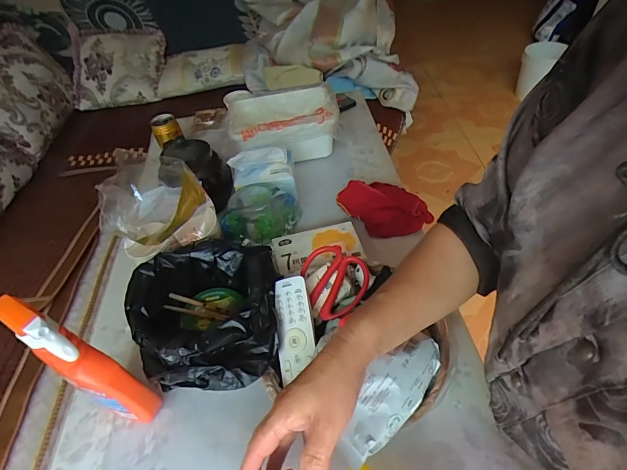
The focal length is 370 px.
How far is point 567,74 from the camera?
0.841 feet

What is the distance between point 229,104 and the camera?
0.89 m

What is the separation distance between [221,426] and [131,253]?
280 millimetres

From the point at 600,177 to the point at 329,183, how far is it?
617 mm

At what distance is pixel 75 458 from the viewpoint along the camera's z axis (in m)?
0.49

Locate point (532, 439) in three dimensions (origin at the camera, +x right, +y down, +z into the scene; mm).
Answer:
(180, 169, 308)

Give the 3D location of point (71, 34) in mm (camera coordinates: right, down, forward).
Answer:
(-1023, -849, 1585)

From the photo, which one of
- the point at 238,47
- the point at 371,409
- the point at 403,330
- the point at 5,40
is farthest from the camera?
the point at 238,47

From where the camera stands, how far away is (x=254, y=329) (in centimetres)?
46.4

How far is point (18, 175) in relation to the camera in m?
1.34

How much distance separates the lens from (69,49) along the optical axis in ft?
5.19

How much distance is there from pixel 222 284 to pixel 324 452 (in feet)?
1.14

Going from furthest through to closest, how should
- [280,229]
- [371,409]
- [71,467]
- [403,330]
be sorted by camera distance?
[280,229], [71,467], [371,409], [403,330]

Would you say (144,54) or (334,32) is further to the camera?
(334,32)

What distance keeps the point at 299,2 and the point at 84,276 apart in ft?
5.34

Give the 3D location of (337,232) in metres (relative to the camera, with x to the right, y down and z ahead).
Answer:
(0.041, -0.005, 0.658)

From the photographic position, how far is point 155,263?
0.54m

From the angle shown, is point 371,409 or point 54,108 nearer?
point 371,409

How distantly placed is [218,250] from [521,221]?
399 mm

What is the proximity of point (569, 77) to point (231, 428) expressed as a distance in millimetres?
526

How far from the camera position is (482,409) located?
1.604 feet

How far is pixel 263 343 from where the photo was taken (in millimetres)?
465

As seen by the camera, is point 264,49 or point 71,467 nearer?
point 71,467
